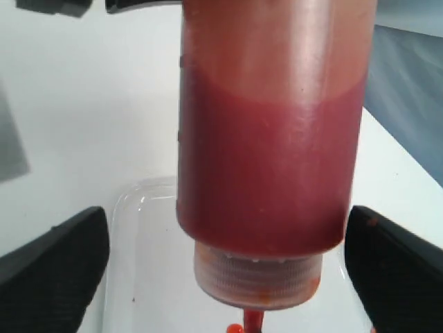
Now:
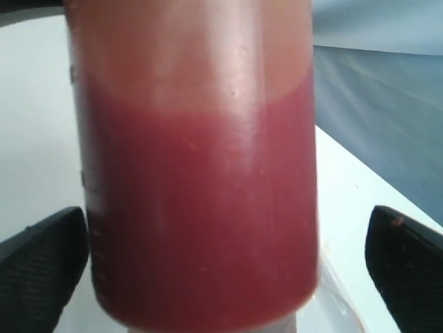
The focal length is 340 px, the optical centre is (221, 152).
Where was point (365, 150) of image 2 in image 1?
[415, 140]
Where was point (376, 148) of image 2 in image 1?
[428, 140]
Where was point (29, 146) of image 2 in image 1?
[105, 102]
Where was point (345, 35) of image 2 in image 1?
[413, 18]
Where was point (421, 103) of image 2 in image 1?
out of view
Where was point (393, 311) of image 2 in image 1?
on the gripper
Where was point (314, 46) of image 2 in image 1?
[378, 26]
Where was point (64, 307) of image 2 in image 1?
on the gripper
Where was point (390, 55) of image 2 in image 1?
out of view
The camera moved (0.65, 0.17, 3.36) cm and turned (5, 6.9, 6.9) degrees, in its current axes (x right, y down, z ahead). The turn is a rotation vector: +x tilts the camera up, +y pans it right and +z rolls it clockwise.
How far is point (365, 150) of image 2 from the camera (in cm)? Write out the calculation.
In image 1: (415, 140)
Lens distortion: small
Corrected for the turn = (415, 140) rotated by (-5, -6.9, -6.9) degrees = (363, 150)
Parallax in x = 363 - 365 = -2 px, too small to triangulate
Depth ~ 98.6 cm
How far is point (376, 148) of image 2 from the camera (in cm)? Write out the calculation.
In image 1: (428, 140)
Lens distortion: small
Corrected for the turn = (428, 140) rotated by (-5, -6.9, -6.9) degrees = (374, 149)
Parallax in x = 374 - 376 = -2 px, too small to triangulate
Depth ~ 95.5 cm
